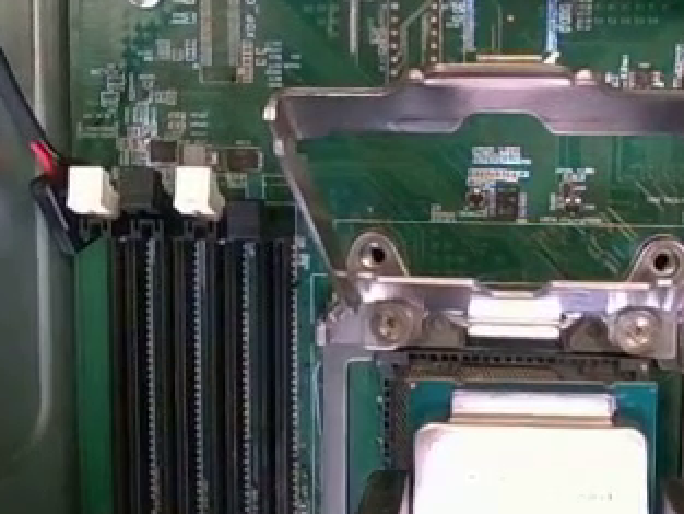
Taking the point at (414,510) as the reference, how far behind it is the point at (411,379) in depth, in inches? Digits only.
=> 0.9
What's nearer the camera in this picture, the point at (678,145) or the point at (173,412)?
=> point at (678,145)
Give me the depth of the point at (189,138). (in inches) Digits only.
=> 7.0
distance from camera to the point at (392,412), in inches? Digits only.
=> 6.6
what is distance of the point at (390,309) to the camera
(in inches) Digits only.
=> 6.5
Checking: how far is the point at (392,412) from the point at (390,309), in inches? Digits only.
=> 0.8
